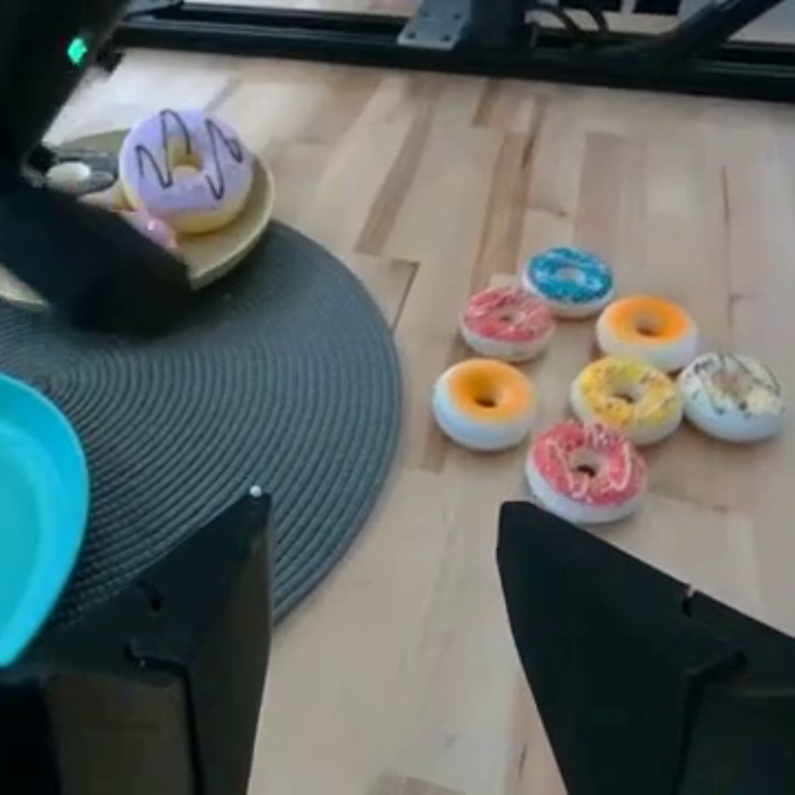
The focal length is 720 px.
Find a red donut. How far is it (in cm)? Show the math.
Location: (509, 323)
Opposite edges: (462, 324), (553, 324)
Size in pixels = 553 − 462 = 91 px
Actual size ≈ 4.5 cm
Distance from the camera = focal length × actual size / size in pixels = 720 × 4.5 / 91 = 35.6 cm
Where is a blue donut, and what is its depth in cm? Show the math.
Location: (568, 274)
Opposite edges: (526, 276), (610, 276)
Size in pixels = 610 − 526 = 84 px
Actual size ≈ 4.5 cm
Distance from the camera = focal length × actual size / size in pixels = 720 × 4.5 / 84 = 38.6 cm
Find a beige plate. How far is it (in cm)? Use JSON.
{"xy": [215, 252], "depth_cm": 43.3}
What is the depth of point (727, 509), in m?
0.30
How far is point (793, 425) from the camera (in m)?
0.34
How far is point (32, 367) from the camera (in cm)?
37.8
